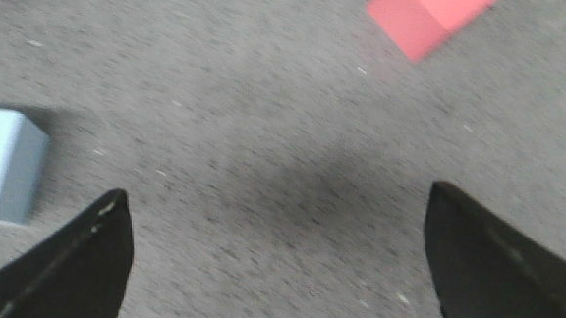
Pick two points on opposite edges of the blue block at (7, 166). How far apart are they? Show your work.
Physical span ≈ 6.4 cm
Edges: (7, 110), (7, 220)
Span in the image = 220 − 110 = 110 px
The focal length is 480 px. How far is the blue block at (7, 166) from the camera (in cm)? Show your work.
Depth = focal length × physical span ÷ span in the image = 480 × 6.4 ÷ 110 = 27.9 cm
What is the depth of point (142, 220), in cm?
32.1
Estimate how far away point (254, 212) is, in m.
0.335
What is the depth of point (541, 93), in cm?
41.0
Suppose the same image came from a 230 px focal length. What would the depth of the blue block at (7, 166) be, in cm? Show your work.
Depth = focal length × physical span ÷ span in the image = 230 × 6.4 ÷ 110 = 13.4 cm
